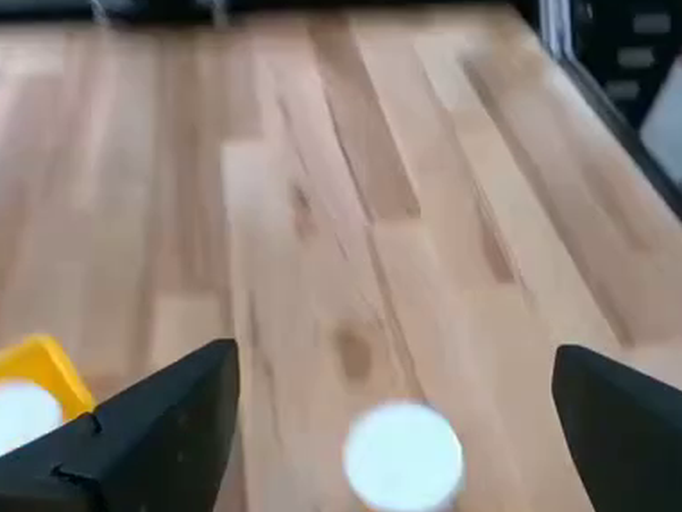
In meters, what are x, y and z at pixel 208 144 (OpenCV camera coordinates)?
(-0.099, -0.083, 0.438)

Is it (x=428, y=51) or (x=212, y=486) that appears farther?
(x=428, y=51)

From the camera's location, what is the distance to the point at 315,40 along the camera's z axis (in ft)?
1.792

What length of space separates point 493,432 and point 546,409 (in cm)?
3.4

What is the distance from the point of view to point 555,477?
10.81 inches

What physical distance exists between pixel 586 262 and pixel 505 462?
0.155 m

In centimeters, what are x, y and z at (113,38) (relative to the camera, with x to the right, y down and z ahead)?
(-20.5, -19.6, 53.1)

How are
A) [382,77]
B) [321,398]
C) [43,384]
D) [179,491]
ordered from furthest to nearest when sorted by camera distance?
[382,77] → [321,398] → [43,384] → [179,491]

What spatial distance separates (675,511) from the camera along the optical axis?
0.072 metres

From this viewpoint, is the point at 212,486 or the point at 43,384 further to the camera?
the point at 43,384

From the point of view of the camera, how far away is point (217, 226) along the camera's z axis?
1.248 ft

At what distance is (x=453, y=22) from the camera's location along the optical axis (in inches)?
22.93

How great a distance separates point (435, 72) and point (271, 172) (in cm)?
19.6

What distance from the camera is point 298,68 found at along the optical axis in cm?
51.2

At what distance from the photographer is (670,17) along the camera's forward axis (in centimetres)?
65.3

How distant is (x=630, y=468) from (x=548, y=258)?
30.7cm

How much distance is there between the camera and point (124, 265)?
355 millimetres

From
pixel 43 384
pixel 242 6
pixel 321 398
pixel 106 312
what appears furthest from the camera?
pixel 242 6

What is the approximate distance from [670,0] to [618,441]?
71.1 cm

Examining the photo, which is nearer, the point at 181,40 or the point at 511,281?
the point at 511,281

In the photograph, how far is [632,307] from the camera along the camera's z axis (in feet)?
1.139

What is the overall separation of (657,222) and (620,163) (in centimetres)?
6.4

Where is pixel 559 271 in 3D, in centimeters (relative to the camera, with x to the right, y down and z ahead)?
(13.9, 1.0, 36.6)
